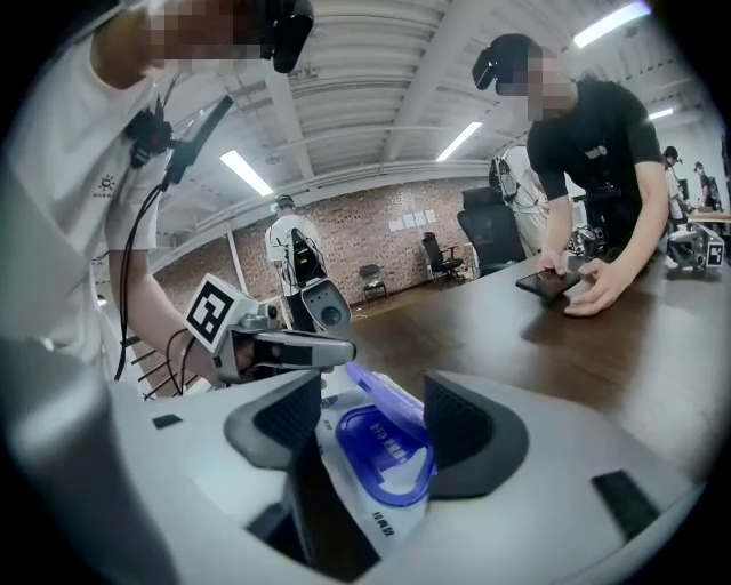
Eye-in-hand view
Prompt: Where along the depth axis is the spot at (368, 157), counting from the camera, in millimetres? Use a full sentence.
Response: Measured from the camera, the spot at (368, 157) is 3055 mm away.

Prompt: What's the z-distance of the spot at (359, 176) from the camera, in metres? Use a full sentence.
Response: Relative to the camera, the spot at (359, 176) sits at a depth of 3.125 m.

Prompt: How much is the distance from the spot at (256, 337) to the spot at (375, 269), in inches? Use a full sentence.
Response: Between the spot at (256, 337) and the spot at (375, 269), the distance is 135.5 in.

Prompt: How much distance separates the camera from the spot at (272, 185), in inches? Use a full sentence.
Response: From where the picture was taken, the spot at (272, 185) is about 120.3 in away.

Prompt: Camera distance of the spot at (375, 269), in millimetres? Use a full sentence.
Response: The camera sees the spot at (375, 269) at a depth of 3553 mm.

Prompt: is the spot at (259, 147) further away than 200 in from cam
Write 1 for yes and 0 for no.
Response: 0

